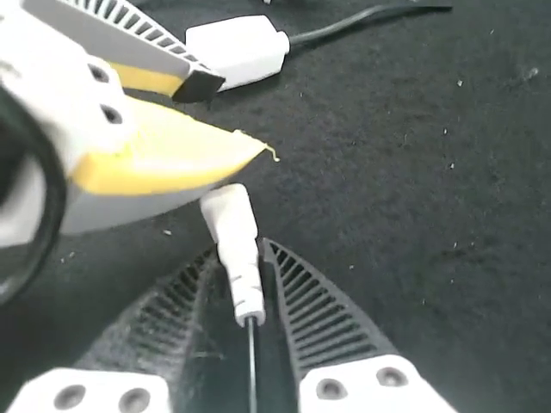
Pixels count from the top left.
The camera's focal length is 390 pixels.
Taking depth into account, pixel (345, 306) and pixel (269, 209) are 10 cm apart.
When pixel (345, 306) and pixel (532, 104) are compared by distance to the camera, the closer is pixel (345, 306).
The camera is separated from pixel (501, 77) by 25 cm.
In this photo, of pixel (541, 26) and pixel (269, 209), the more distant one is pixel (541, 26).
